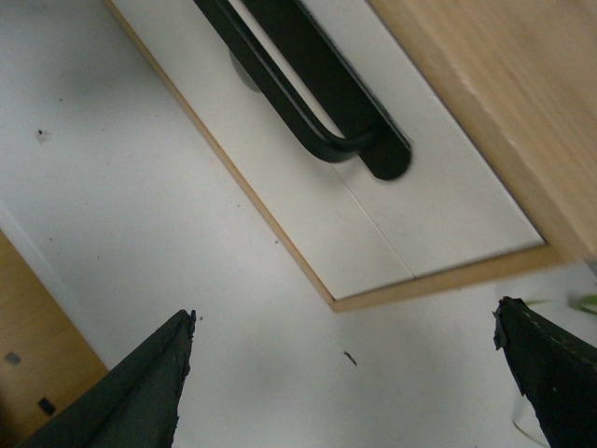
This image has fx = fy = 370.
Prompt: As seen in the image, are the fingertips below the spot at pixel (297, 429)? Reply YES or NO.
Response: NO.

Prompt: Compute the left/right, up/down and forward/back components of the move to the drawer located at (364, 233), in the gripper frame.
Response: 32 millimeters right, 48 millimeters down, 121 millimeters forward.

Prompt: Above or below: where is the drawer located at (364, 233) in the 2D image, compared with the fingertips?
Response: Above.

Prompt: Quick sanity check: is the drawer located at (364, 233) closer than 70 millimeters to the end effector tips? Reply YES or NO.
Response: NO.

